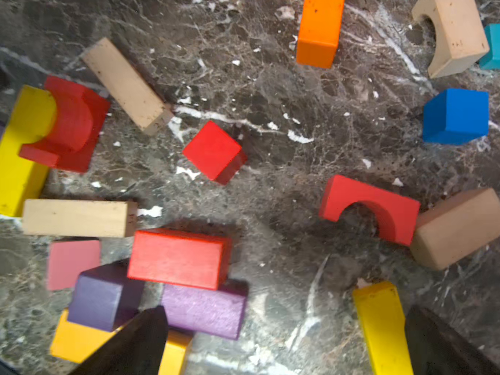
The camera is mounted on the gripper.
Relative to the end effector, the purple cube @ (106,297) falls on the left.
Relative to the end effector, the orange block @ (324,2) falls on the right.
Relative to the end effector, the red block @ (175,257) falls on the left.
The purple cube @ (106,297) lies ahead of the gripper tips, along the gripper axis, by 4.7 cm.
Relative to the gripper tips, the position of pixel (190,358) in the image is lower.
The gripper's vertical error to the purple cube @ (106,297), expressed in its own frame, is 4.4 cm down.
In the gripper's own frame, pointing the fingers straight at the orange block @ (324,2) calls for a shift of 2.9 cm to the right and 11.7 cm up.
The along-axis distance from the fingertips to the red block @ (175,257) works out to 6.1 cm.
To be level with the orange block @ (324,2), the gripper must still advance 15.5 cm.
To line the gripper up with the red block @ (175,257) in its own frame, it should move 7.2 cm to the left and 2.5 cm down.
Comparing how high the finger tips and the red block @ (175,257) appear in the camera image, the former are lower.
